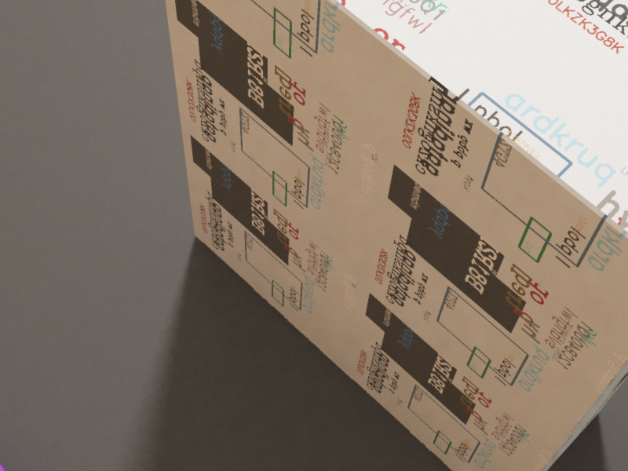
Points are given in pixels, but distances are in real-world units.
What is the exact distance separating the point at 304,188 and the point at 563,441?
0.108 metres

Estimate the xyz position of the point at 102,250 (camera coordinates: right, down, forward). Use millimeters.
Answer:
(-85, 6, 480)

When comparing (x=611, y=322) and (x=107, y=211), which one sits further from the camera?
(x=107, y=211)

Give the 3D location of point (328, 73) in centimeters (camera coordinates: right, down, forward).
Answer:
(0.4, -4.1, 30.1)

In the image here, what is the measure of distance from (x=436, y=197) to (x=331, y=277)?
102 mm

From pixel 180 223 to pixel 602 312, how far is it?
0.241m

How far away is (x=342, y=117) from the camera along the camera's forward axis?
1.023 feet

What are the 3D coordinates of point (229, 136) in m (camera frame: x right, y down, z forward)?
(-0.027, -0.032, 0.380)

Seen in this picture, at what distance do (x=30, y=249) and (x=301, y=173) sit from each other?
16.5cm

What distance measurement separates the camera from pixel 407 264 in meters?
0.345

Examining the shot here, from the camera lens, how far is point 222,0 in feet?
1.041

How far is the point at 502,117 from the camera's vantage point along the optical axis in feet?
0.861

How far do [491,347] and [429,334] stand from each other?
0.102 ft

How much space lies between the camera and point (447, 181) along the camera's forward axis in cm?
29.3

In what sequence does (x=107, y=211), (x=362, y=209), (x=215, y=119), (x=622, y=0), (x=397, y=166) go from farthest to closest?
(x=107, y=211)
(x=215, y=119)
(x=362, y=209)
(x=397, y=166)
(x=622, y=0)

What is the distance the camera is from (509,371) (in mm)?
344

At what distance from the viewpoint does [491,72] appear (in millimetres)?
268

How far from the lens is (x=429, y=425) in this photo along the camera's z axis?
0.428m

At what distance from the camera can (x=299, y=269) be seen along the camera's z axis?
0.418 meters

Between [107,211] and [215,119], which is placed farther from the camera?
[107,211]

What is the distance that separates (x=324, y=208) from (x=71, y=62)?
20.2 centimetres

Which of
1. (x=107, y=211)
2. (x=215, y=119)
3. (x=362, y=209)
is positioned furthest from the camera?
(x=107, y=211)

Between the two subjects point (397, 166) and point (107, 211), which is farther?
point (107, 211)
